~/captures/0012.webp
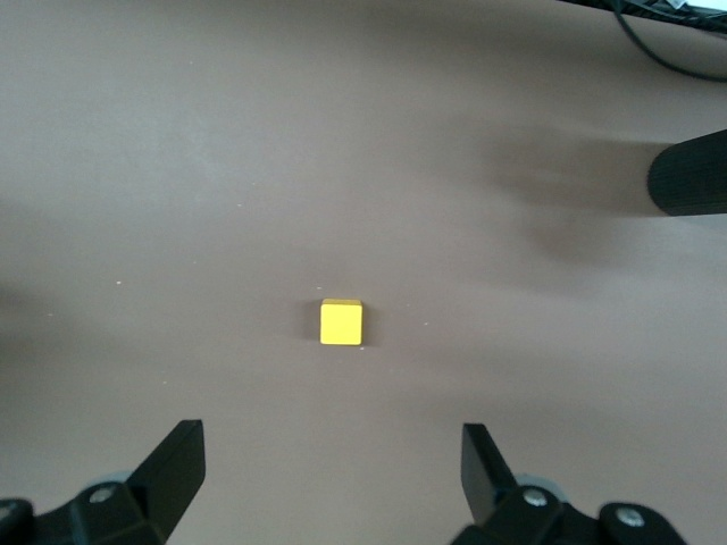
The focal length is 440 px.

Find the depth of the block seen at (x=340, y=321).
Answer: 0.539 metres
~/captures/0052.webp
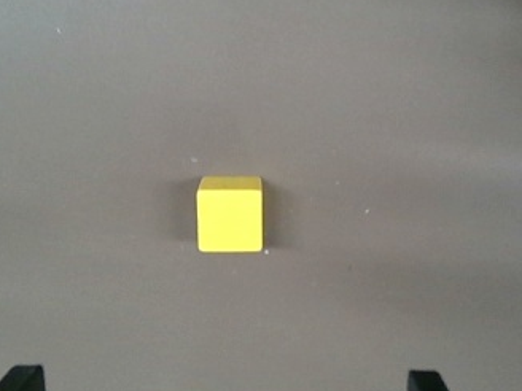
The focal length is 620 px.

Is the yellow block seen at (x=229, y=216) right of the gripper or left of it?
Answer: Left
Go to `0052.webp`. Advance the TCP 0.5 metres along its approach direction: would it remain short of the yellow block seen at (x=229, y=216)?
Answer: No
